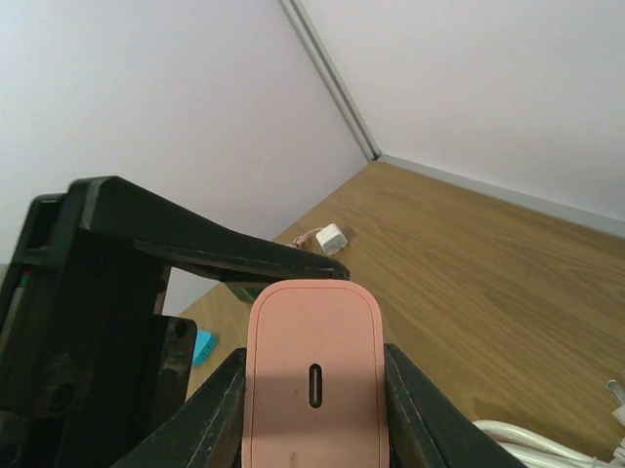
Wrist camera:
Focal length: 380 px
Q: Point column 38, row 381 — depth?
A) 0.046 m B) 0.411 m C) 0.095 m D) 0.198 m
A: C
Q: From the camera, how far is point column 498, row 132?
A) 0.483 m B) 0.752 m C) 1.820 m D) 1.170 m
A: A
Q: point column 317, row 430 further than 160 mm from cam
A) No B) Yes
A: A
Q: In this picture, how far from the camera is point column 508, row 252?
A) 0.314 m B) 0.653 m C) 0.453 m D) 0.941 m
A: C
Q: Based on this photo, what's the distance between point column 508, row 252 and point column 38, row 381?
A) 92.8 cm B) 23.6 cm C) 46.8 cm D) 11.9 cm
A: C
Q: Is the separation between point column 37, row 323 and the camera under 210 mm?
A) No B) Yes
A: B
